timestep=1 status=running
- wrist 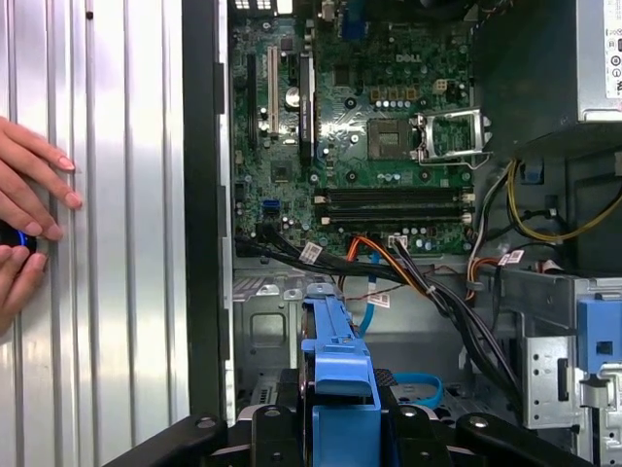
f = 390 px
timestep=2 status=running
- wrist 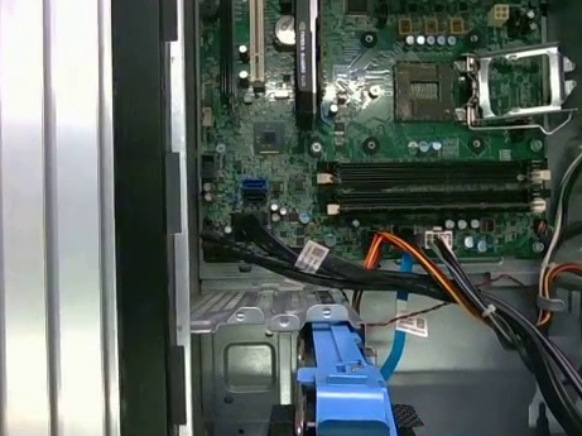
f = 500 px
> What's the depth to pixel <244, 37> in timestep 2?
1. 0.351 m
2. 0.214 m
1
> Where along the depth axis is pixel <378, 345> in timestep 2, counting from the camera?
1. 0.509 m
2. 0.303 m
2
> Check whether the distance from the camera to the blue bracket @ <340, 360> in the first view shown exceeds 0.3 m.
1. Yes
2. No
2
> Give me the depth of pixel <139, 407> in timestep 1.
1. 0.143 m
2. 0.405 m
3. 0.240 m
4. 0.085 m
2
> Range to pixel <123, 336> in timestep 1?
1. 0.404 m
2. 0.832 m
1
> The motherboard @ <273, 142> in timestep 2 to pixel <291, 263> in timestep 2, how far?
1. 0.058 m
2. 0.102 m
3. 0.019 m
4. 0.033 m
2
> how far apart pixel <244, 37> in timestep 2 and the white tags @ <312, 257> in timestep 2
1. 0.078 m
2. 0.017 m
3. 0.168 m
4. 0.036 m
3
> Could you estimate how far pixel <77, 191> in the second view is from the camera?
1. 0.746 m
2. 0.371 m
2
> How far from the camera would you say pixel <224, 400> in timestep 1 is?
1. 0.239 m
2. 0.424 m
1
